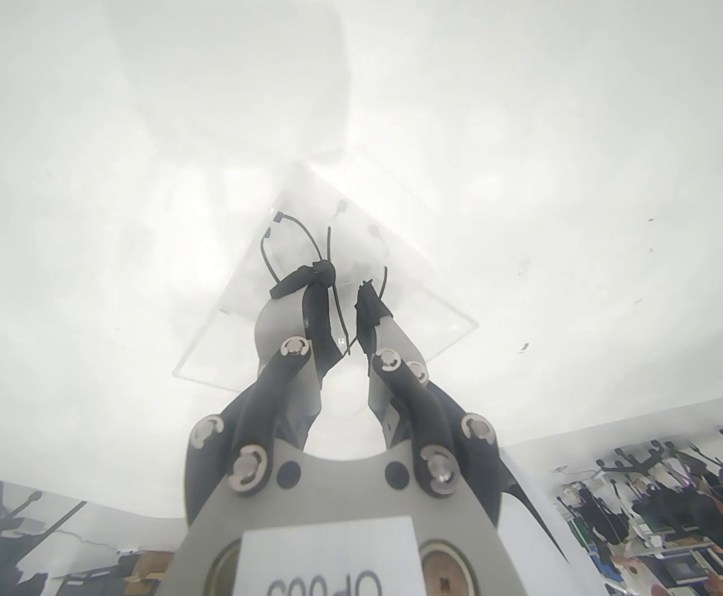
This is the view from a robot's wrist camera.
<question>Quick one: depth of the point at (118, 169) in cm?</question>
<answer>roughly 9.9 centimetres</answer>
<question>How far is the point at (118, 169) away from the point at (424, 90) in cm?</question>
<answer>roughly 12.1 centimetres</answer>
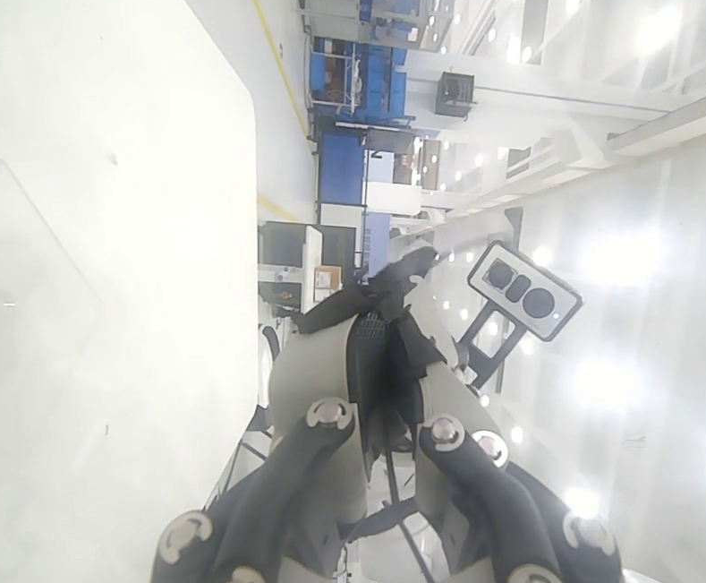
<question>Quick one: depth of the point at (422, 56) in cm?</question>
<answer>roughly 480.7 centimetres</answer>
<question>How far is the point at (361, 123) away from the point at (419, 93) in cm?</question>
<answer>roughly 85.4 centimetres</answer>
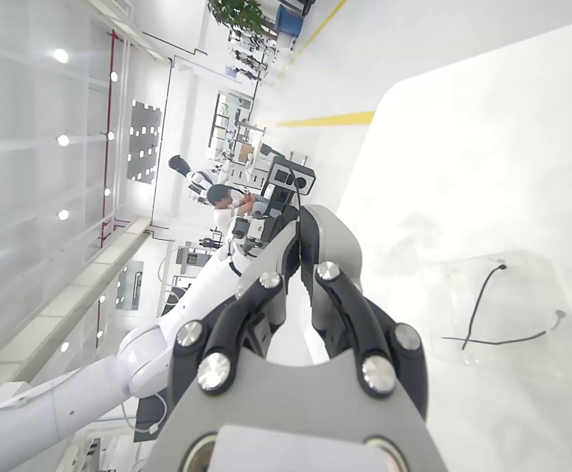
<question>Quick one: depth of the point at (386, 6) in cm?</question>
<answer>roughly 169.1 centimetres</answer>
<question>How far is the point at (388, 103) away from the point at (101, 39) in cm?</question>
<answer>roughly 694.8 centimetres</answer>
